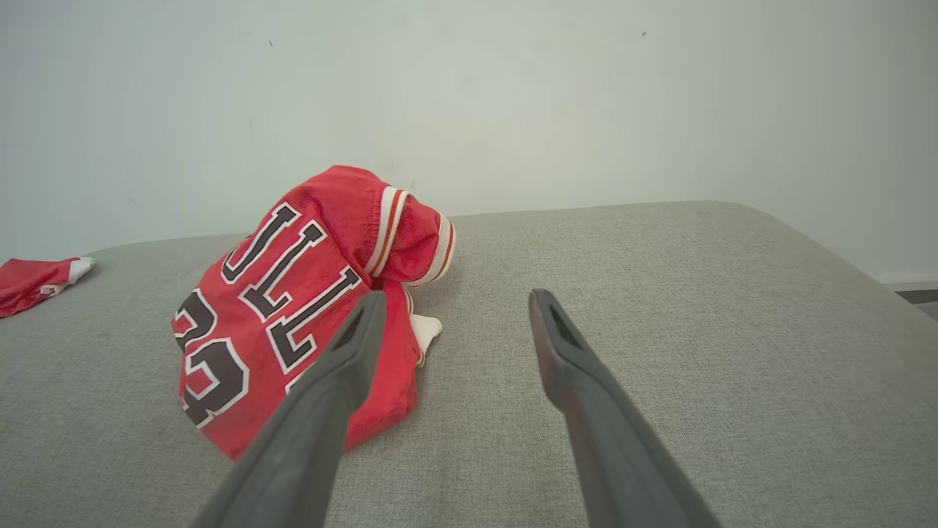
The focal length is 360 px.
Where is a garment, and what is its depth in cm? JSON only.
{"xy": [293, 307], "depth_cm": 20.4}
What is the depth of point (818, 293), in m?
0.294
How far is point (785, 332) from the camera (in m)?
0.257
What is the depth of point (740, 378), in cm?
22.7
